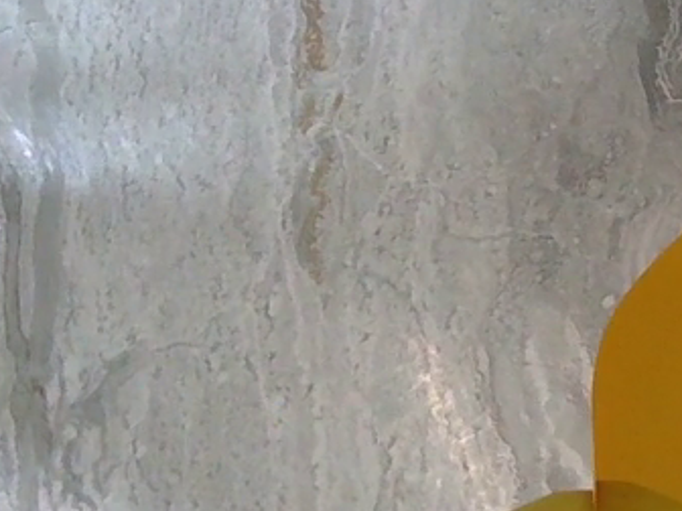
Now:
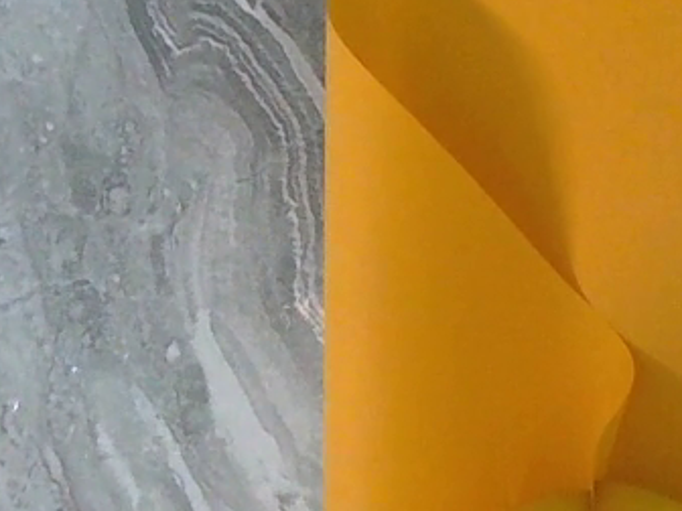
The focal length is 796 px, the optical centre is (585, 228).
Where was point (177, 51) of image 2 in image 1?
[671, 100]
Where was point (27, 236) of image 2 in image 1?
[511, 195]
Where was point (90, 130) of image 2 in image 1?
[585, 136]
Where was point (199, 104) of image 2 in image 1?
[680, 138]
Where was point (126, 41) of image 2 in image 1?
[632, 84]
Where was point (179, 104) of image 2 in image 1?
[663, 135]
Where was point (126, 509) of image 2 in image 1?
[534, 405]
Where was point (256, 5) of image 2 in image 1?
out of view
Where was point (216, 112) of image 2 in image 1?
out of view
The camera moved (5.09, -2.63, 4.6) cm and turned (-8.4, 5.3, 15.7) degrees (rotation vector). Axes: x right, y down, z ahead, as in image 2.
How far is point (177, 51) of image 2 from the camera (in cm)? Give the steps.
Match in image 1: (671, 100)
Lens distortion: small
Corrected for the turn = (671, 100) rotated by (8.4, -5.3, -15.7) degrees = (544, -31)
Parallax in x = 544 - 177 = 367 px
Pixels from centre = 544 - 585 = -41 px
Depth = (focal length * move right - pixels from centre * move ahead) / parallax = (796 * 5.09 - (-41) * 4.6) / 367 = (4051.64 - (-188.6)) / 367 = 4240.24 / 367 = 11.6 cm
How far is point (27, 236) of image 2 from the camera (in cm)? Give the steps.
Match in image 1: (511, 195)
Lens distortion: too large to triangulate
Depth ~ 12.3 cm
